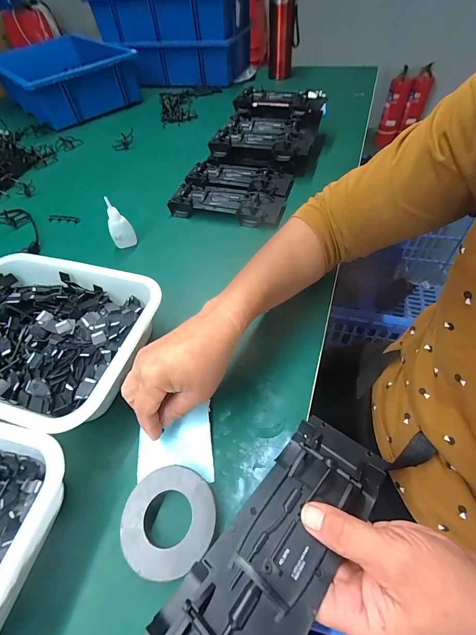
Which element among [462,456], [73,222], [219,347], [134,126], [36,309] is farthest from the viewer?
[134,126]

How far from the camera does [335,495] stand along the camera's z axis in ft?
0.739

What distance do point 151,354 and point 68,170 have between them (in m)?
0.642

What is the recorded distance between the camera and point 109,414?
30.3 cm

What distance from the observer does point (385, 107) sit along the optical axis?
1991 millimetres

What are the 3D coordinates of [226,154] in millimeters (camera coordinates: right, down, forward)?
(-22, -324, 580)

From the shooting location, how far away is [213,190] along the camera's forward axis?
1.735 feet

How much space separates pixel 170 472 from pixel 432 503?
0.292 m

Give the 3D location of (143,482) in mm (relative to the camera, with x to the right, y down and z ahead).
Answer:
(-83, 145, 255)

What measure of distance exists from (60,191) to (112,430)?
53.8 cm

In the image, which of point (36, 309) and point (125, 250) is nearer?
point (36, 309)

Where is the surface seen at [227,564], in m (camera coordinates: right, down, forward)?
(-0.007, 0.158, 0.187)

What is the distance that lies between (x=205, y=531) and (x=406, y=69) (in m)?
2.604

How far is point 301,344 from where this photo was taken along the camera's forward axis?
0.350m

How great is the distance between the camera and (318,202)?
12.59 inches

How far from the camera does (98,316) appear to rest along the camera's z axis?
327 mm

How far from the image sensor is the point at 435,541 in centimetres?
17.7

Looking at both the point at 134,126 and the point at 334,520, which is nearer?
the point at 334,520

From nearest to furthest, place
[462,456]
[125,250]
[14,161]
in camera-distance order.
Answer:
1. [462,456]
2. [125,250]
3. [14,161]

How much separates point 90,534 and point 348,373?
388 mm

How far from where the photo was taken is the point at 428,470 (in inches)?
13.02

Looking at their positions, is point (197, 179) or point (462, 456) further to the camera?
point (197, 179)

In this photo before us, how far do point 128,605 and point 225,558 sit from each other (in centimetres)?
10.2
